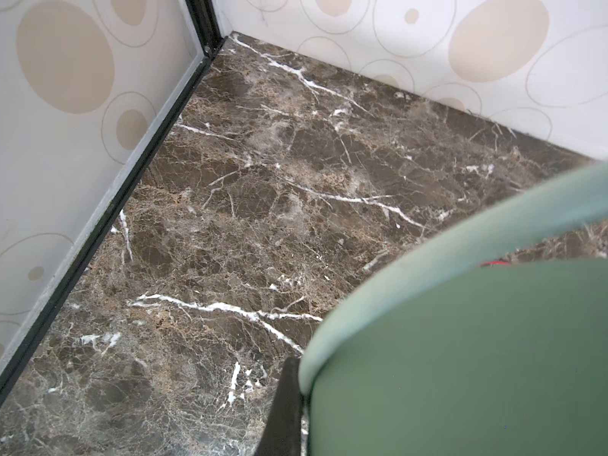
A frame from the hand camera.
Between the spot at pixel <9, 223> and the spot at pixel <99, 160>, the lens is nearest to the spot at pixel <9, 223>.
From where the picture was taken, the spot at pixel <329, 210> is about 36 cm away.
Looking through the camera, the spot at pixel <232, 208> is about 35 cm away.
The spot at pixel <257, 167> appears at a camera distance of 37 cm.
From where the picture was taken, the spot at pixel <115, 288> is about 32 cm away.
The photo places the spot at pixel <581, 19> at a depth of 28 cm.
